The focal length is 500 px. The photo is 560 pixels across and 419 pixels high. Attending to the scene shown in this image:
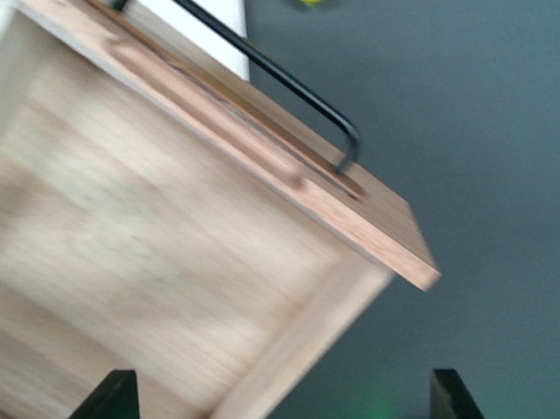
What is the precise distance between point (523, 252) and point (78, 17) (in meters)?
0.541

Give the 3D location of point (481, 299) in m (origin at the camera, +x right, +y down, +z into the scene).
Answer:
(0.255, 0.114, 0.612)

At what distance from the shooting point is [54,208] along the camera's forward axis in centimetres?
35.5

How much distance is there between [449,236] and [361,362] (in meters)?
0.212

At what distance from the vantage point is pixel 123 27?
26.1 centimetres

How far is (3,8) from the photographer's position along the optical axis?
25.4 centimetres

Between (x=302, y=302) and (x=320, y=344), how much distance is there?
54 millimetres

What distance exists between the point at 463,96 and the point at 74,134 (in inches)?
15.55

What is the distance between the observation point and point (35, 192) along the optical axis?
35.1 centimetres

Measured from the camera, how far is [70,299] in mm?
375

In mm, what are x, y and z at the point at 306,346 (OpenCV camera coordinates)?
(17, 88, 321)

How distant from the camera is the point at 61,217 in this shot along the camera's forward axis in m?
0.357

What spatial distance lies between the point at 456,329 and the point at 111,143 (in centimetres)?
49.0

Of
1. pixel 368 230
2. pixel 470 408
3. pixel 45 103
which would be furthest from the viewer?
pixel 45 103

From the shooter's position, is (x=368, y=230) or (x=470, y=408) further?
(x=368, y=230)

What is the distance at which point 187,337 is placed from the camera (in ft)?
1.248

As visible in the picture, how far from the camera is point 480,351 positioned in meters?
0.637

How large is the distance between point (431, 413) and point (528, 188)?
1.628ft

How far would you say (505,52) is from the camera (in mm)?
510

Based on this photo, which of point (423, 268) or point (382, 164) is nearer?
point (423, 268)

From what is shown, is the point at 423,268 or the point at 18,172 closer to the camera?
the point at 423,268

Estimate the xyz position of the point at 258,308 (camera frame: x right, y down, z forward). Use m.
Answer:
(-0.015, 0.074, 0.371)

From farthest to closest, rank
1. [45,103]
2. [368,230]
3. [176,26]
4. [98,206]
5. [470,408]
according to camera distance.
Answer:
[176,26]
[98,206]
[45,103]
[368,230]
[470,408]
